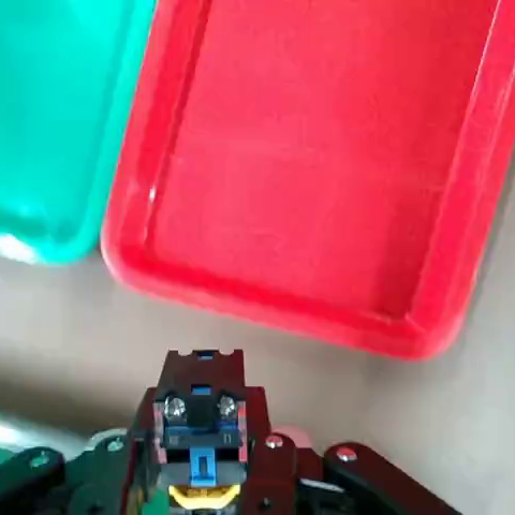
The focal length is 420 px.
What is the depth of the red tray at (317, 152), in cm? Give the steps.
Real span ≈ 26.0 cm
Edge pixels: (137, 95), (501, 185)
Apparent span = √((501 − 137)² + (185 − 95)²) = 375 px
Depth = focal length × real span ÷ apparent span = 420 × 26.0 ÷ 375 = 29.1 cm
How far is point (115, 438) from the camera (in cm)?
11.3
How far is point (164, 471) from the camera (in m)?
0.124
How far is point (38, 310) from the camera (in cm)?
33.2
